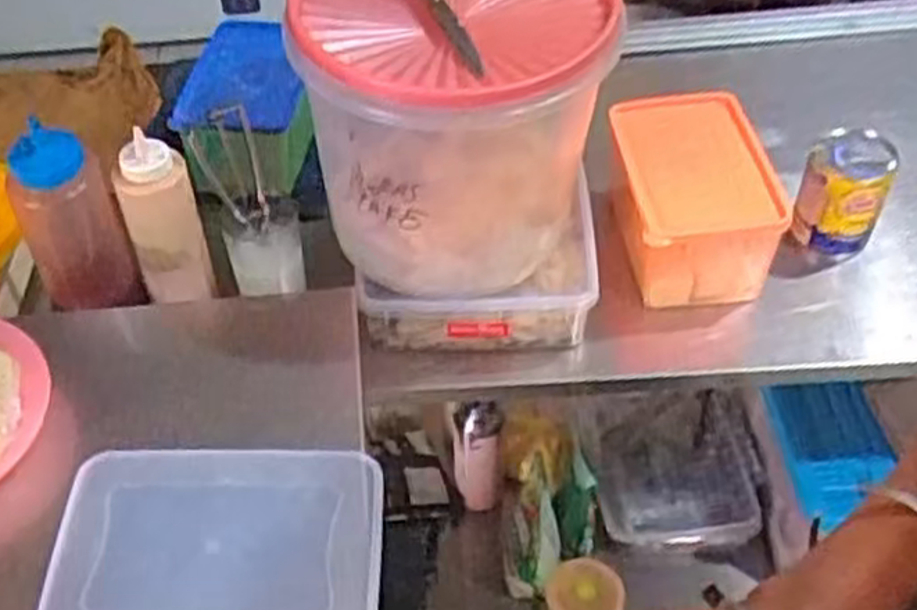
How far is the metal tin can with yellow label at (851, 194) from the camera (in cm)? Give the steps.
Opposite edges: (869, 128), (819, 256)
True size ~ 12.9 cm
Apparent size = sqrt((869 - 819)**2 + (256 - 128)**2) = 137 px
Focal length ~ 1020 px
Distance from the camera = focal length * true size / apparent size = 1020 * 12.9 / 137 = 96.0 cm
